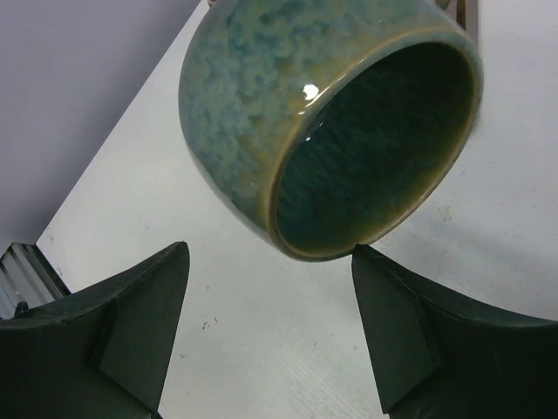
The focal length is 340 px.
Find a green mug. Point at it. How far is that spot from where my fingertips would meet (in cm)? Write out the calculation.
Where the fingertips would meet: at (270, 251), depth: about 14.9 cm
Green mug: at (359, 89), depth: about 15.2 cm
Ahead = object depth - fingertip depth = 15.2 - 14.9 = 0.3 cm
Right of the fingertips: about 4.0 cm
Down from the fingertips: about -7.1 cm
Total distance = sqrt(ahead^2 + right^2 + down^2) = sqrt(0.3^2 + 4.0^2 + (-7.1)^2) = 8.2 cm
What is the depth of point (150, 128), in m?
0.54
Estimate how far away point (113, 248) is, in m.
0.49
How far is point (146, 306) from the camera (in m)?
0.10
